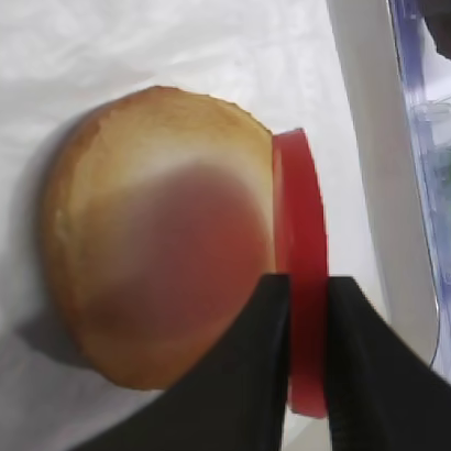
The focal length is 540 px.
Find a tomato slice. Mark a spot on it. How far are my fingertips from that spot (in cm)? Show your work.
Where the fingertips would meet: pixel (311, 315), depth ≈ 12.1 cm
Tomato slice: pixel (300, 228), depth ≈ 10.8 cm
Ahead = object depth - fingertip depth = 10.8 - 12.1 = -1.3 cm
Right of the fingertips ≈ -0.2 cm
Down from the fingertips ≈ -2.0 cm
Total distance = sqrt(ahead^2 + right^2 + down^2) = sqrt((-1.3)^2 + (-0.2)^2 + (-2.0)^2) = 2.4 cm
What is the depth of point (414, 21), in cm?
30.2
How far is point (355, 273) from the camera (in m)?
0.266
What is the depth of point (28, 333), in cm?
15.4
